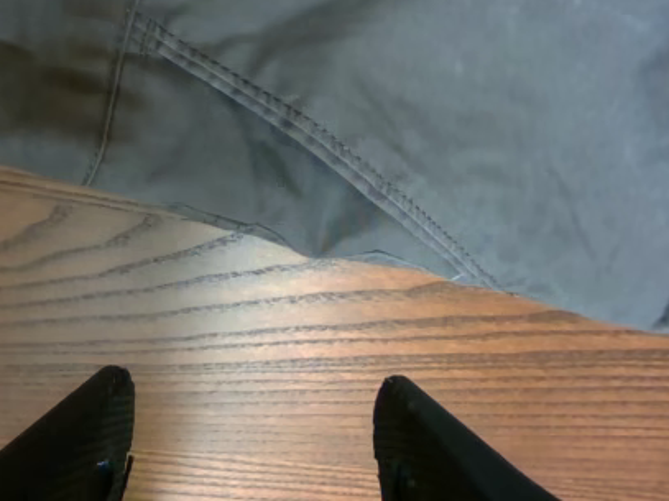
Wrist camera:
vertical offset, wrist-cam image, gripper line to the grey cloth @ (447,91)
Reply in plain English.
Moving 3.0 cm up aligns it.
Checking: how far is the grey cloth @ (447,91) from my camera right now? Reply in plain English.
I'd say 17.3 cm.
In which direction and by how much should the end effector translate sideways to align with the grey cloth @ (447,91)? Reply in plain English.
Looks like 6.2 cm to the right.
